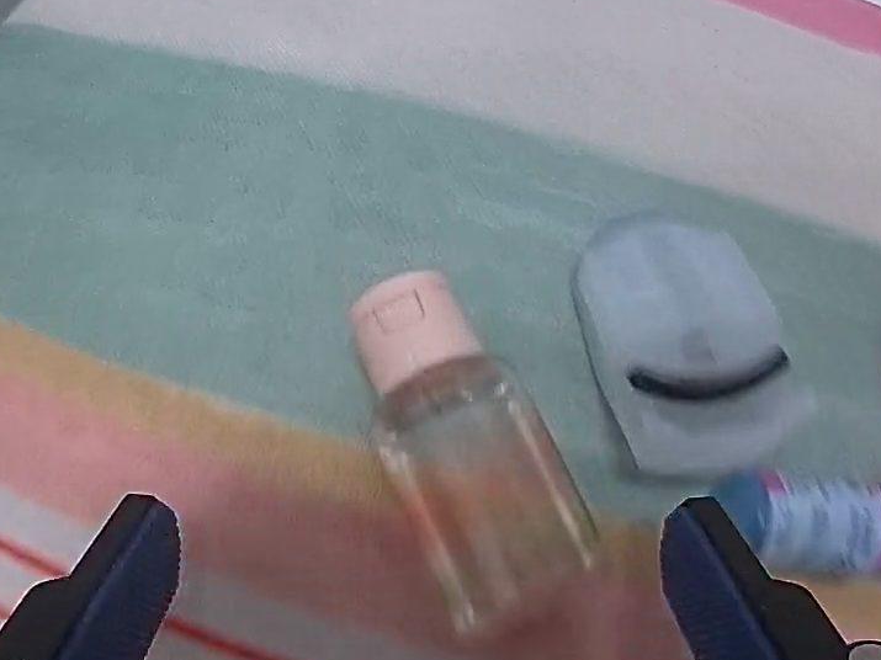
Placing a thin print of this photo face up on a lightbox and looking down, which side would the striped cloth located at x=228, y=217 appear on: left or right?
(a) left
(b) right
-> a
Suppose the image is mirrored so that its top and bottom trade places. Is the striped cloth located at x=228, y=217 then on the right or left side?
(a) left
(b) right
-> a
Is the strip of image to the left of the pale blue eyelash curler case located at x=678, y=358 wider than the strip to its right?
(a) no
(b) yes
-> b
